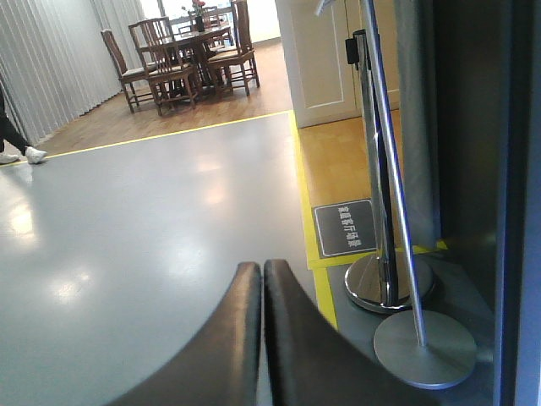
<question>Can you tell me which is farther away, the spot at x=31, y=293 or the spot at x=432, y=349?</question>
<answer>spot at x=31, y=293</answer>
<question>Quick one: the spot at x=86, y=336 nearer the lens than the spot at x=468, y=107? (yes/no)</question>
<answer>No</answer>
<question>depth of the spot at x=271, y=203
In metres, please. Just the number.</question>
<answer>2.06</answer>
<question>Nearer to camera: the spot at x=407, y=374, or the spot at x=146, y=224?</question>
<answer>spot at x=407, y=374</answer>
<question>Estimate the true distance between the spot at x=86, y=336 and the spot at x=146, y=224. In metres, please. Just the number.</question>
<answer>0.87</answer>
